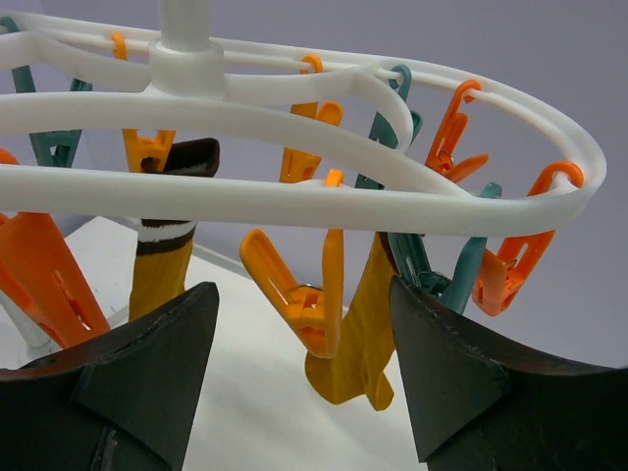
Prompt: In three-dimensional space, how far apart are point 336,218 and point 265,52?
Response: ~12 cm

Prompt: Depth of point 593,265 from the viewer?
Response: ~42 cm

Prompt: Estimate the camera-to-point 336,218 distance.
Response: ~10 cm

